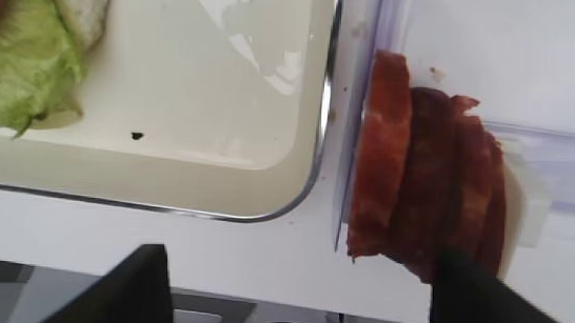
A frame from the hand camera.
**What up/down adjustment of the end effector, in its own frame, centers it on the tray at (225, 87), in m? Use a full sentence.**
According to the wrist camera, the tray at (225, 87) sits relative to the claw's center line at 0.020 m up.

**How far must the jaws travel forward to reach the level of the tray at (225, 87), in m? Use a full sentence.**
Moving straight along its axis, the tool tip reaches the level of the tray at (225, 87) after 0.099 m.

**what's the side-to-side gap from the fingers to the tray at (225, 87)
Measure in m. Use a full sentence.**
Lining my fingers up with the tray at (225, 87) takes a sideways move of 0.029 m left.

